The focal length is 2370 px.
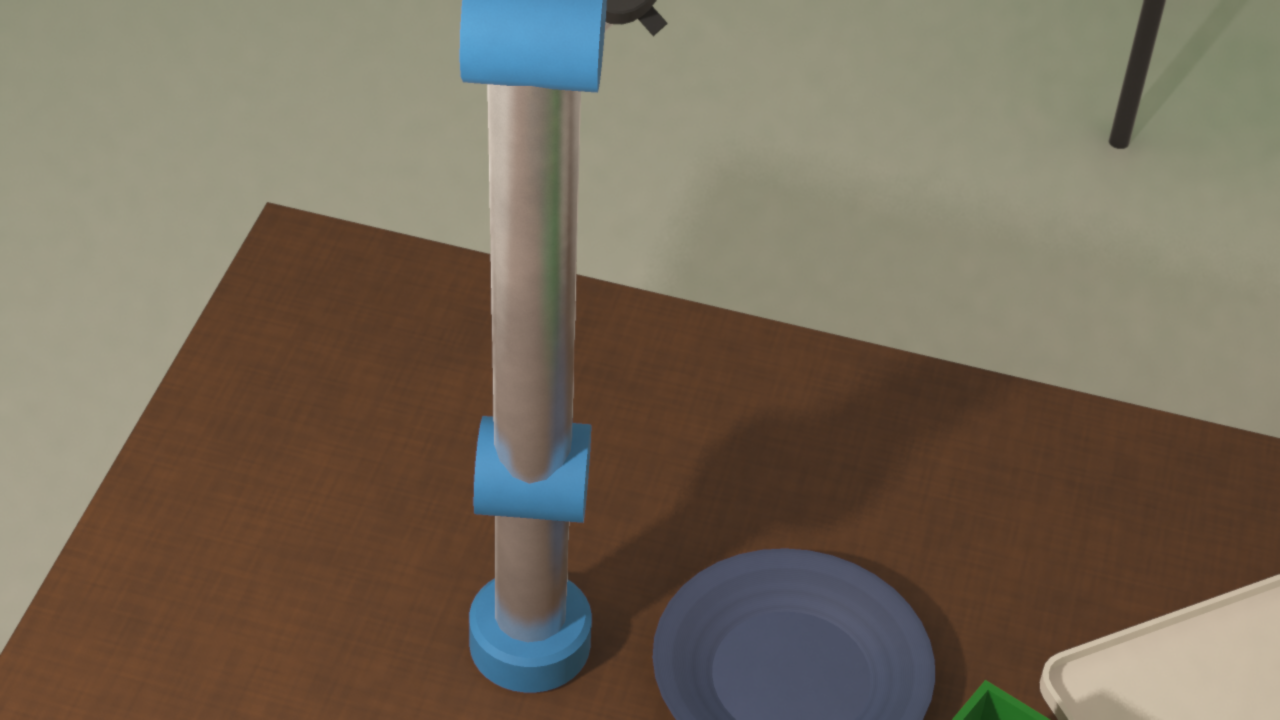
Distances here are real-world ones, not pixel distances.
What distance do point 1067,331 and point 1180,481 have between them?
1.313 meters

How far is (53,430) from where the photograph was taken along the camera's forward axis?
2.755m

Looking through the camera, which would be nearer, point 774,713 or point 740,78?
point 774,713

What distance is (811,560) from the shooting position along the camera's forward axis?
1.555 m

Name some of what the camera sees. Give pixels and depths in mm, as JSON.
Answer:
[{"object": "plate", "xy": [792, 643], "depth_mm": 1527}]

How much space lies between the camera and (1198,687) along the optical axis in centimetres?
151.8

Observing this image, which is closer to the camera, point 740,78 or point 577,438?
point 577,438

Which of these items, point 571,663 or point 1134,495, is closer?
point 571,663

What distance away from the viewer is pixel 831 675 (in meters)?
1.511

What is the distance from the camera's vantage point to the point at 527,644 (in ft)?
4.852

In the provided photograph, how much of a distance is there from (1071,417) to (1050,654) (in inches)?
8.34

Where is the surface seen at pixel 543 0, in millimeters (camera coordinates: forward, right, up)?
(1082, -44, 164)

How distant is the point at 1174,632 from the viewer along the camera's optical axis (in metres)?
1.548

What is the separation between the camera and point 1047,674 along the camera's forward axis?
4.952ft

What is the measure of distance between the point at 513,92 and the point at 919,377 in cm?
65.3

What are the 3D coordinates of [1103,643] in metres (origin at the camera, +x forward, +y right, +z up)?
(1.530, 0.299, -0.183)

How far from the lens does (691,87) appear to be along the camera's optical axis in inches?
127.20

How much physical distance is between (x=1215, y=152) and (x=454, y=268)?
67.27 inches
